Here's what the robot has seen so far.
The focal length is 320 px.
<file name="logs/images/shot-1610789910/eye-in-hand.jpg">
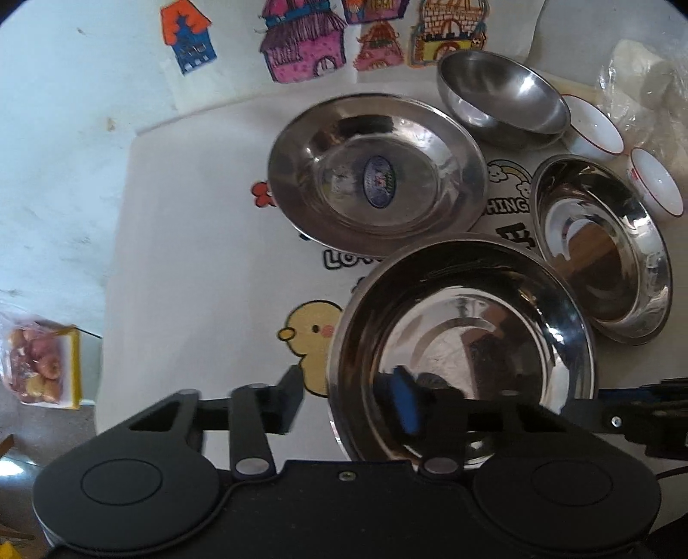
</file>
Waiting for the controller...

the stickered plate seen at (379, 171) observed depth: 0.23 metres
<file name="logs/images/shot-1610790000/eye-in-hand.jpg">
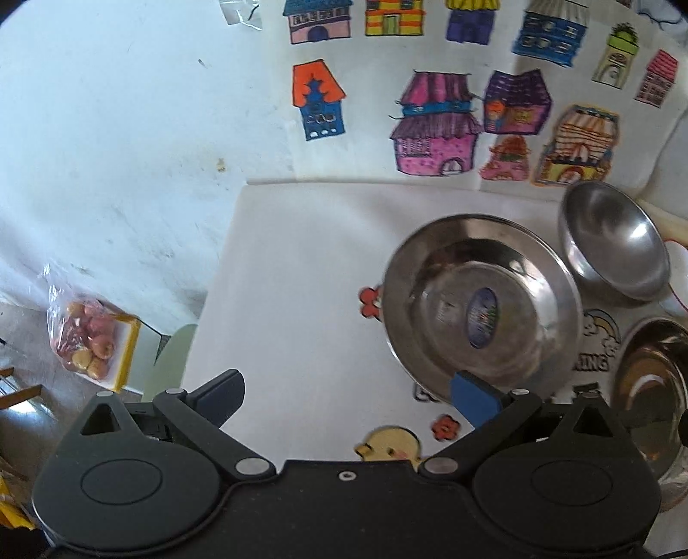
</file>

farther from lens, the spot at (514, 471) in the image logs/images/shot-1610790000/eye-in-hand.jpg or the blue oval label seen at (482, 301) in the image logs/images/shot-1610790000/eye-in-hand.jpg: The blue oval label seen at (482, 301) in the image logs/images/shot-1610790000/eye-in-hand.jpg
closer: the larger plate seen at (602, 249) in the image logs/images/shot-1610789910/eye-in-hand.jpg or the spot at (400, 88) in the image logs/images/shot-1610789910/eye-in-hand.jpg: The larger plate seen at (602, 249) in the image logs/images/shot-1610789910/eye-in-hand.jpg
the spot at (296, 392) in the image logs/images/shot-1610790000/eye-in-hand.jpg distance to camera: 0.22 metres
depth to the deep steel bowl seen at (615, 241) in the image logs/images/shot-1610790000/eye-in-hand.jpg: 0.21 metres
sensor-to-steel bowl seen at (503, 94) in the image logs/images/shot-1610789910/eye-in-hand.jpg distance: 0.23 metres
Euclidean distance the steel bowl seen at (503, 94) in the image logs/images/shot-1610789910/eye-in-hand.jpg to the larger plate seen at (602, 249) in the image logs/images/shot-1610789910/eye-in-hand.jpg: 0.16 metres
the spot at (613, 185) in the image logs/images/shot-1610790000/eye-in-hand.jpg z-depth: 0.23 metres
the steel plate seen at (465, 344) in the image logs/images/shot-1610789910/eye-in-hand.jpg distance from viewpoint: 0.18 metres
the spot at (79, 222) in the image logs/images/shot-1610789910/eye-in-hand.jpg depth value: 0.35 metres
